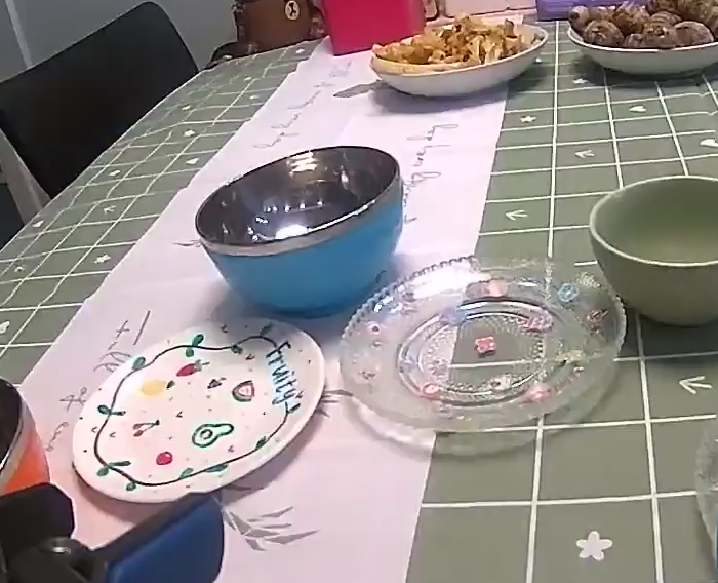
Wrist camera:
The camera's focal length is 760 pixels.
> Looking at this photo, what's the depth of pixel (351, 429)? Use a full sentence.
The depth of pixel (351, 429) is 0.372 meters.
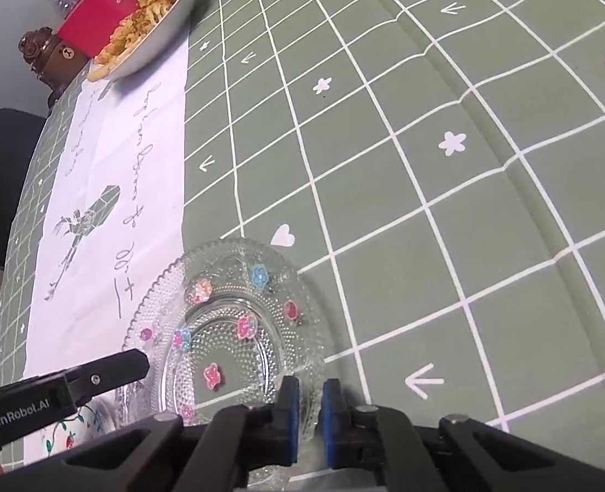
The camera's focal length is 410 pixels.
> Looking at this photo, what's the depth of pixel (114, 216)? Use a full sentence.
The depth of pixel (114, 216) is 0.346 meters.
